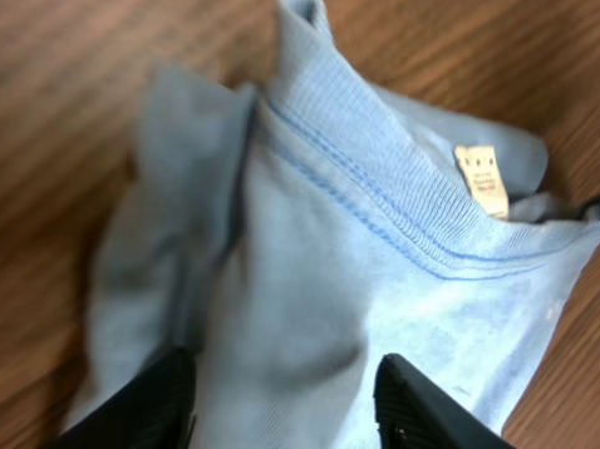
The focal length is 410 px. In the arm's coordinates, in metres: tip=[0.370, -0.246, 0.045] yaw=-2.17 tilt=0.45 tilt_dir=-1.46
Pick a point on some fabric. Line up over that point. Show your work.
Fabric: pixel (305, 255)
Spot straight below the gripper: (235, 298)
Offset right in the picture ≈ 0.026 m
Offset up in the picture ≈ 0.014 m
Picture right, in the arm's axes = (cos(yaw), sin(yaw)) = (cos(-2.17), sin(-2.17)) = (-0.564, -0.826)
Picture up, in the arm's axes = (-sin(yaw), cos(yaw)) = (0.826, -0.564)
Move = offset right · picture right + offset up · picture up = 0.026 · (-0.564, -0.826) + 0.014 · (0.826, -0.564) = (-0.003, -0.029) m
Goal = tip + move = (0.370, -0.246) + (-0.003, -0.029) = (0.367, -0.275) m
Distance to move = √((-0.003)² + (-0.029)²) = 0.029 m
Lined up before moving (within 0.02 m)? 0.029 ≥ 0.02, so no
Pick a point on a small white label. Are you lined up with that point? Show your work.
Small white label: pixel (476, 156)
Spot straight below the gripper: (235, 298)
Offset right in the picture ≈ 0.102 m
Offset up in the picture ≈ 0.050 m
Picture right, in the arm's axes = (cos(yaw), sin(yaw)) = (cos(-2.17), sin(-2.17)) = (-0.564, -0.826)
Picture up, in the arm's axes = (-sin(yaw), cos(yaw)) = (0.826, -0.564)
Move = offset right · picture right + offset up · picture up = 0.102 · (-0.564, -0.826) + 0.050 · (0.826, -0.564) = (-0.016, -0.112) m
Goal = tip + move = (0.370, -0.246) + (-0.016, -0.112) = (0.354, -0.358) m
Distance to move = √((-0.016)² + (-0.112)²) = 0.113 m
Lined up (within 0.02 m)? 0.113 ≥ 0.02, so no
